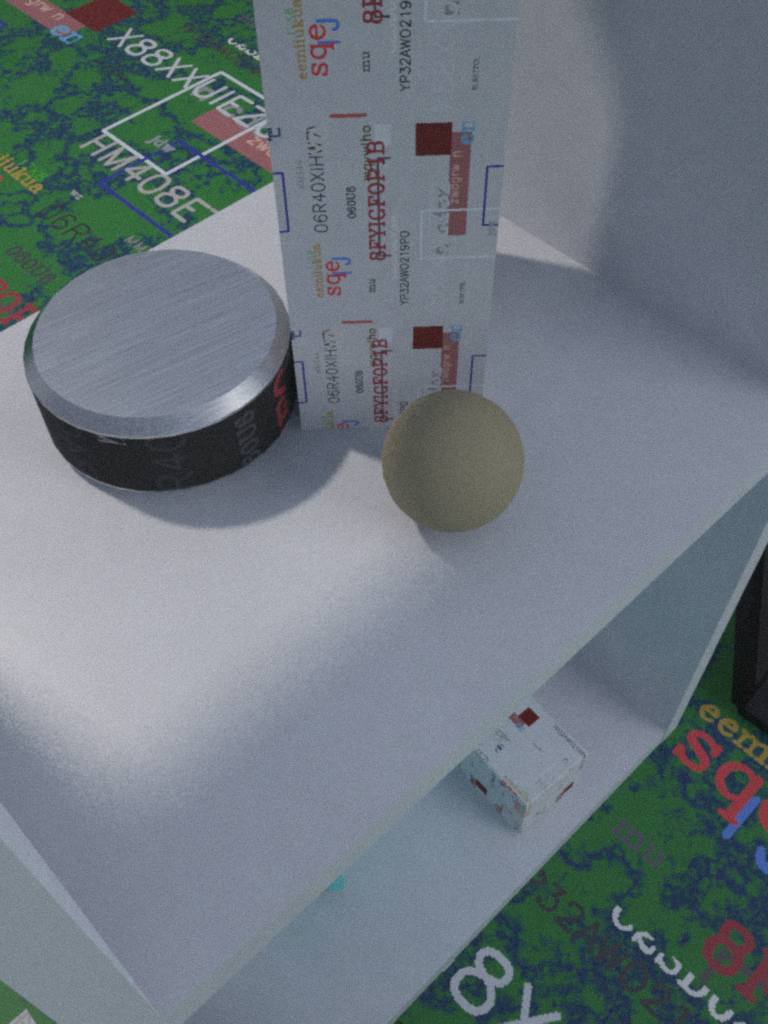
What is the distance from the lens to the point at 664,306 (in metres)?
0.376

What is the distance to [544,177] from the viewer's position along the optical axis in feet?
1.259

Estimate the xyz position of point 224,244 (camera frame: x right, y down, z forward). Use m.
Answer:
(-0.063, -0.105, 0.405)

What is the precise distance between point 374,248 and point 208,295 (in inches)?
2.90

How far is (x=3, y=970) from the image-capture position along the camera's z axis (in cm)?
16.4

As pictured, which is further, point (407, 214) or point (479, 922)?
point (479, 922)

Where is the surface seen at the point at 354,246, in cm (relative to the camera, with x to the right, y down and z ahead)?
(-0.8, -7.4, 28.5)

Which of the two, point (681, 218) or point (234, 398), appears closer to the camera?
point (234, 398)

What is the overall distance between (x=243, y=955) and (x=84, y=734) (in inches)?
2.89

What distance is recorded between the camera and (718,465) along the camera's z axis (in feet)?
1.099

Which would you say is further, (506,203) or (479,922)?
(479,922)

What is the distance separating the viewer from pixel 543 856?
514 mm

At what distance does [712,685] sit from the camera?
585 millimetres

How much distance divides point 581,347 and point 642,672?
0.228 meters

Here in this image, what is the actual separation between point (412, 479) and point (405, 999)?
0.975ft

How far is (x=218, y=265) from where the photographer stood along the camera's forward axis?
0.344 meters

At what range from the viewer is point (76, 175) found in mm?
884
